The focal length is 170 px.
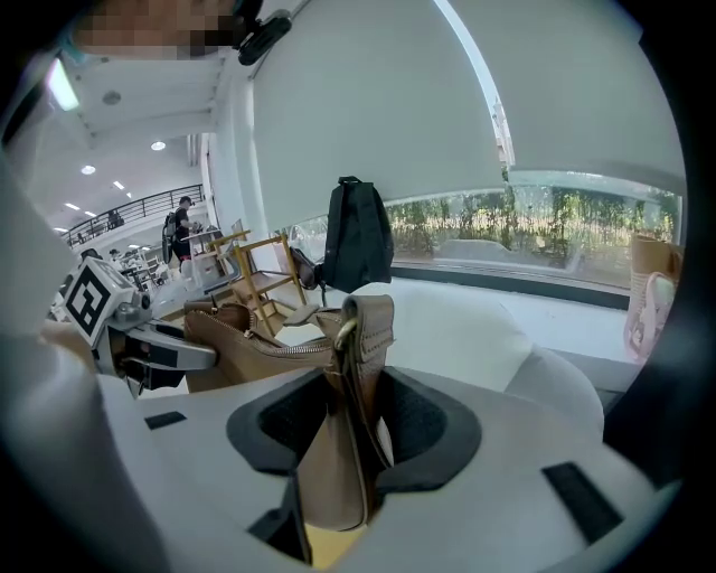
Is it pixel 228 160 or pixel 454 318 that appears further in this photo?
pixel 228 160

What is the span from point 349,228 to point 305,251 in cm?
56.3

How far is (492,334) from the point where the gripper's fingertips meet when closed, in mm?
292

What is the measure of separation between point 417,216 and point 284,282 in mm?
804

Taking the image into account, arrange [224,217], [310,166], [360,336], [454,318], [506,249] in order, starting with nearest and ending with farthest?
[360,336]
[454,318]
[506,249]
[310,166]
[224,217]

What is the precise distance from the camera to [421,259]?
957mm

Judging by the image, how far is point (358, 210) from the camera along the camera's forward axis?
65.4 centimetres

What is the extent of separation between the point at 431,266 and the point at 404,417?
0.72 m

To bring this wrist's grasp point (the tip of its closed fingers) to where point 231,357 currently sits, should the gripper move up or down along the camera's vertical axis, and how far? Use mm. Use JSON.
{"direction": "down", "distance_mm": 27}

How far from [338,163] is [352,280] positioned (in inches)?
23.86

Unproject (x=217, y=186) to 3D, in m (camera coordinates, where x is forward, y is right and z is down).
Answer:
(2.065, -2.285, -1.565)

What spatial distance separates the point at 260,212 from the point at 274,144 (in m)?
0.66

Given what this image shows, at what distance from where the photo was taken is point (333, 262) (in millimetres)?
740

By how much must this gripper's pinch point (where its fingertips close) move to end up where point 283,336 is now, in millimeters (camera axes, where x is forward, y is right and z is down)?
(362, -214, 108)

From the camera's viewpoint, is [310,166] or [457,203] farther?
[310,166]

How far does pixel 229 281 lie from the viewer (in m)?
1.29

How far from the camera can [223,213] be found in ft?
7.11

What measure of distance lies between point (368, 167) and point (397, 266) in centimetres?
48.3

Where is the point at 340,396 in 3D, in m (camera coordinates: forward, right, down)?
(0.092, -0.011, 0.070)

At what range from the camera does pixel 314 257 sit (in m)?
1.15

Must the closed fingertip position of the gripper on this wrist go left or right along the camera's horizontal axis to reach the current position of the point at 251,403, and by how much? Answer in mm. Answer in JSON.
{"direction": "left", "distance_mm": 38}

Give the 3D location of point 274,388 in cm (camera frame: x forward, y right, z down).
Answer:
(7.1, -4.1, 5.3)

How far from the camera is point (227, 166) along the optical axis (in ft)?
4.72

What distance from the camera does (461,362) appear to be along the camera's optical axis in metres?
0.27

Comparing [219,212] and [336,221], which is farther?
[219,212]

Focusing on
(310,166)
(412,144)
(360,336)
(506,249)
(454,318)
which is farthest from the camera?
(310,166)

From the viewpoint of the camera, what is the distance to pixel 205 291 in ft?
4.19
